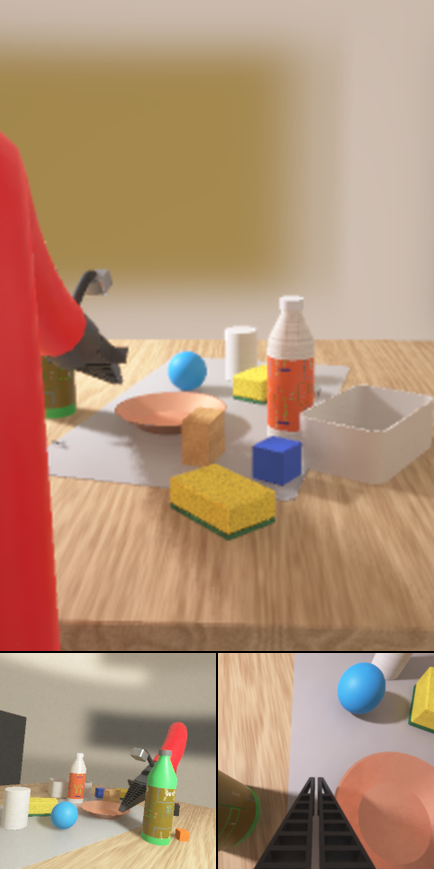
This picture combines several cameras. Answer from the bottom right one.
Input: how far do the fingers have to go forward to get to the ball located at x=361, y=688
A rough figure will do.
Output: ~8 centimetres.
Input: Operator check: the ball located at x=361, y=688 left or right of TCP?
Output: Right.
